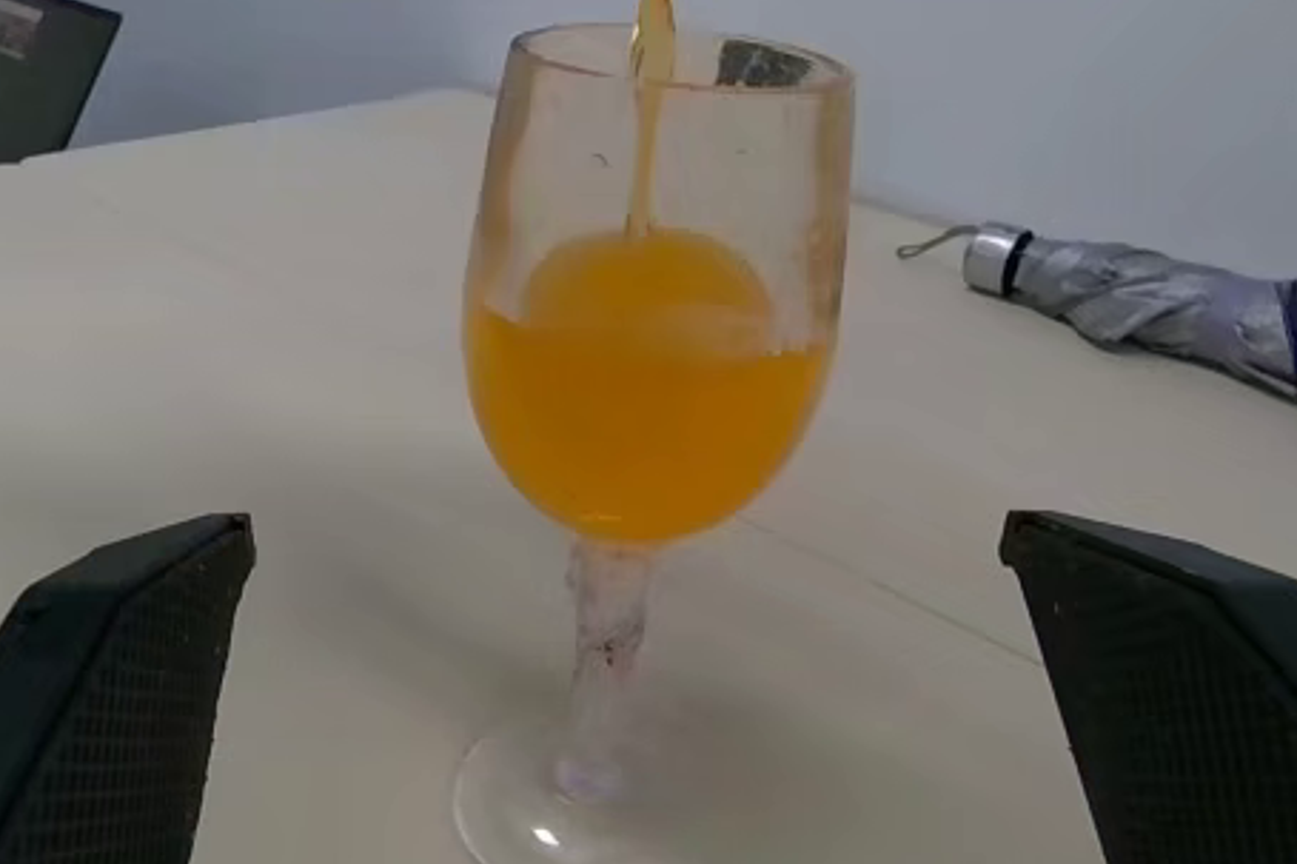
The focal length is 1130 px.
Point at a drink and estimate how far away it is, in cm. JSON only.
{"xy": [639, 406], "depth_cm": 18.7}
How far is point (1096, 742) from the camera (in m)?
0.089
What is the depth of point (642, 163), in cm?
17.6
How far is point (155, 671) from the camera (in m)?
0.078
